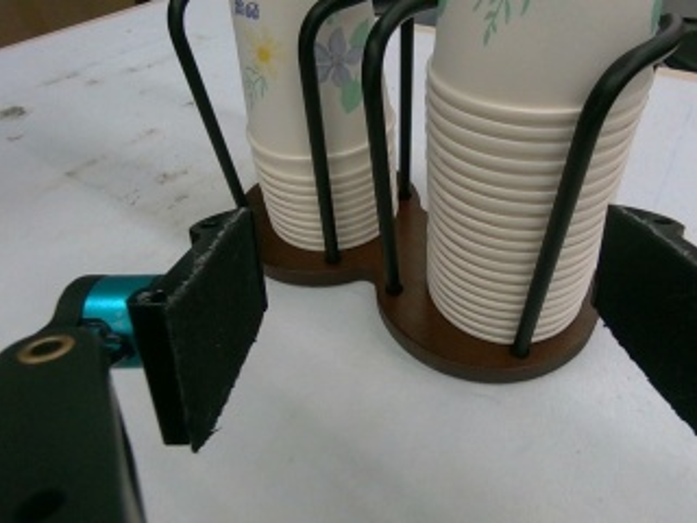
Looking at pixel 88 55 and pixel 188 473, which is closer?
pixel 188 473

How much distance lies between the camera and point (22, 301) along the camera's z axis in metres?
0.262

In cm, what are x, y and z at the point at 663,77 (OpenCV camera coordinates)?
(26.9, -15.8, 37.9)

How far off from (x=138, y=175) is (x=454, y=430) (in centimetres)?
27.7

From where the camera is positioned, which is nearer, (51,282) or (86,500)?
(86,500)

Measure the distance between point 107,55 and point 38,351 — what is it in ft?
1.830

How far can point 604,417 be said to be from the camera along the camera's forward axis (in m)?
0.177

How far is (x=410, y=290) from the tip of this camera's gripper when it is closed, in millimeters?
112

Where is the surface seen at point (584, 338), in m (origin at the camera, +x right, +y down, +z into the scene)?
(0.101, 0.033, 0.193)

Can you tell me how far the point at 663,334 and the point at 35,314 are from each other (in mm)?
276

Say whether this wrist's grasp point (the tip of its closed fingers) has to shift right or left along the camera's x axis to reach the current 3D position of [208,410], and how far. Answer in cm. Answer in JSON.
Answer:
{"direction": "left", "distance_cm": 4.3}

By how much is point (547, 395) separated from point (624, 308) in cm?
10.2

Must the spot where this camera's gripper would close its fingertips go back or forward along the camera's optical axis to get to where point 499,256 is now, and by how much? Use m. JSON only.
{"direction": "forward", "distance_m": 0.053}

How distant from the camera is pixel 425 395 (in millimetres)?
194

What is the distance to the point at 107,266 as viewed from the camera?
0.902 ft

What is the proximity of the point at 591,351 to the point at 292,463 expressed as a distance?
0.436ft

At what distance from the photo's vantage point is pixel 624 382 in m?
0.186

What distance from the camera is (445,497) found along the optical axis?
16.4cm

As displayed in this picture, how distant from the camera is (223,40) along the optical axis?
0.538 metres

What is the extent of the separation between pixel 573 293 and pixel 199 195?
23.7 centimetres

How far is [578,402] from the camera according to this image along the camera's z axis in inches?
7.19

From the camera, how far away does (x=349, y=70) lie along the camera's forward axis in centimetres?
19.5

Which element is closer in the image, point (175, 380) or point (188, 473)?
point (175, 380)

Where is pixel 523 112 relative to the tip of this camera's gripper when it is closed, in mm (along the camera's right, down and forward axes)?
(30, -48, 18)

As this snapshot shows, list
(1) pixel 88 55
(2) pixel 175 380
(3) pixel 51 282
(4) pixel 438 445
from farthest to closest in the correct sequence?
(1) pixel 88 55
(3) pixel 51 282
(4) pixel 438 445
(2) pixel 175 380

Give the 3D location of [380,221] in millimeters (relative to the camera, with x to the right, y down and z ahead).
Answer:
(13, -16, 194)

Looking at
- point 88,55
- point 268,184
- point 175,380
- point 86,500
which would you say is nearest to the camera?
point 86,500
